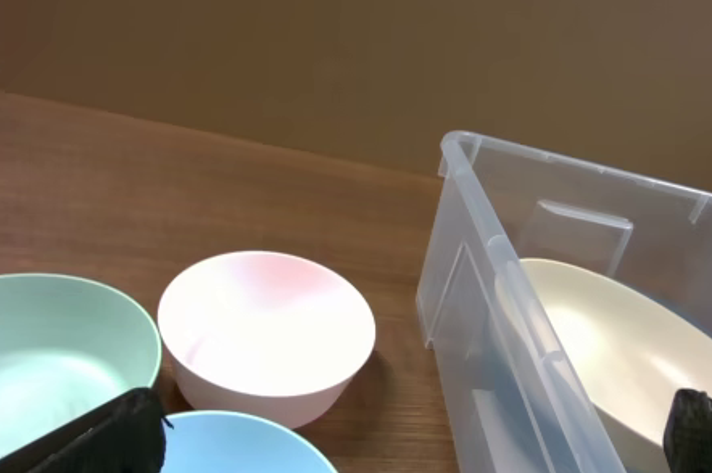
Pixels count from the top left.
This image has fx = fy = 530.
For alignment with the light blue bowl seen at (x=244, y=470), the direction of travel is left.
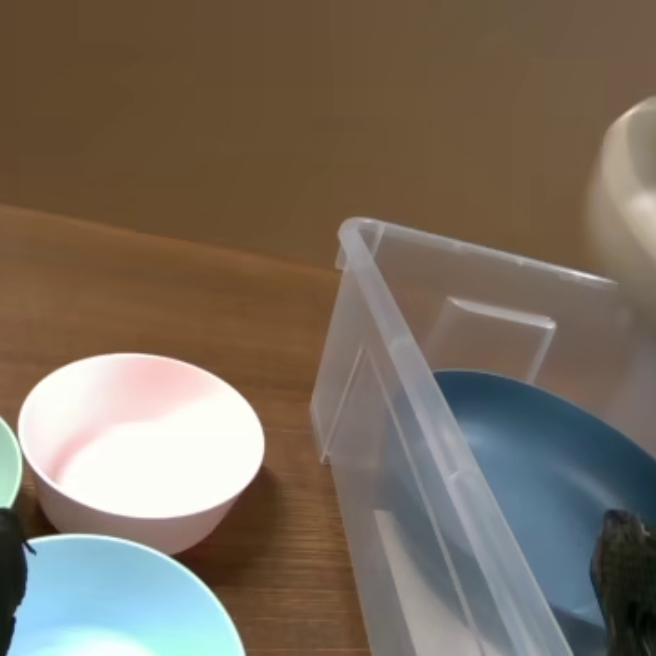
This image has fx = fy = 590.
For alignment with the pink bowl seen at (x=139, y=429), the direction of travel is left.
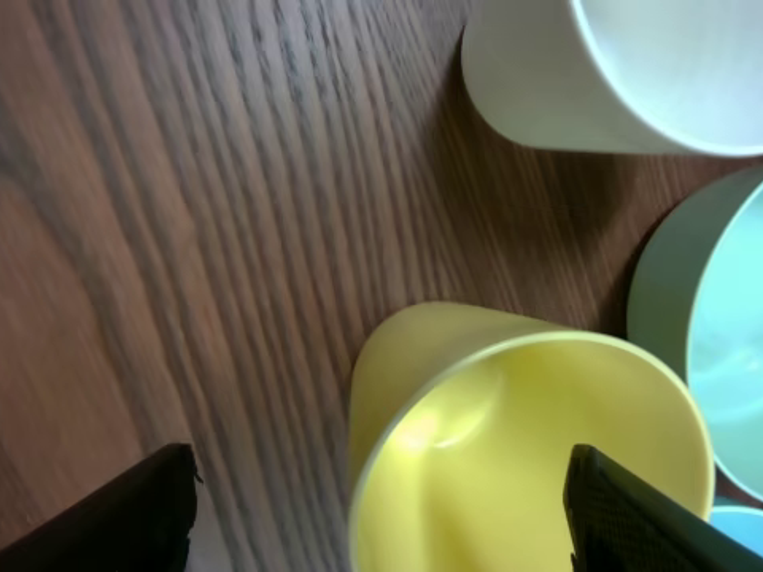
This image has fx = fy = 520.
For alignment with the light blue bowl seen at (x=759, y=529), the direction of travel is right.
